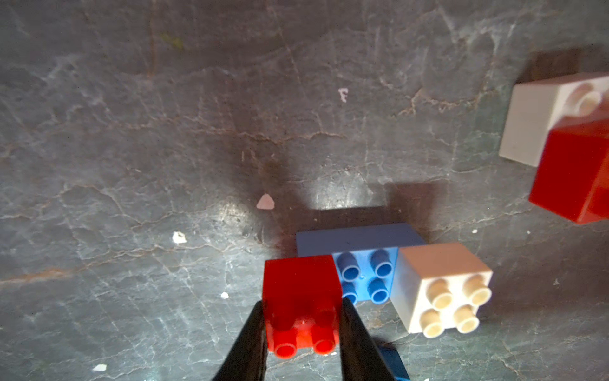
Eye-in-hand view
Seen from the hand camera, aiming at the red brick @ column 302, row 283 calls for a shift up.
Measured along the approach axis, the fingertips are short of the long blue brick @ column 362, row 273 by 1.5 cm.
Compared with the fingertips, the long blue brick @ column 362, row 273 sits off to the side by 2.9 cm to the right.
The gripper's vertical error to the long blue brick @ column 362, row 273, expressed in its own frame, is 0.6 cm up.
